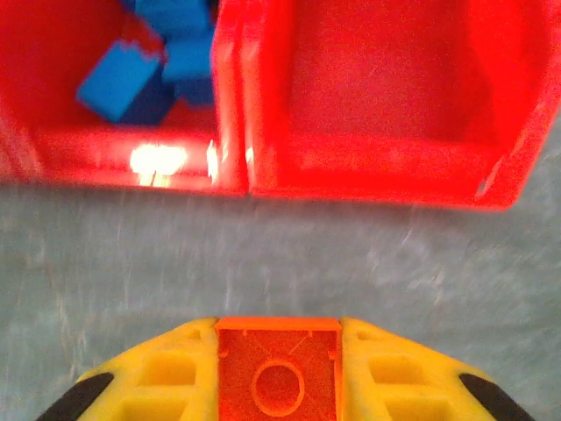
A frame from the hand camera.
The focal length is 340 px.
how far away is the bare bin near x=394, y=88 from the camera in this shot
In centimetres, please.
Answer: ~20.3 centimetres
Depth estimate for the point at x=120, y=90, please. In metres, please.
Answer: ~0.183 metres
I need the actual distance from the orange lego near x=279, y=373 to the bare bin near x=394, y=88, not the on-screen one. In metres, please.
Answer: ~0.176 metres
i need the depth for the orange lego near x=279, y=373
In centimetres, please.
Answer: ~8.5 centimetres
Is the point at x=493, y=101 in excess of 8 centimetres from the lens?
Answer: yes
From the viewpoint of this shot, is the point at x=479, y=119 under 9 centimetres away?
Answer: no
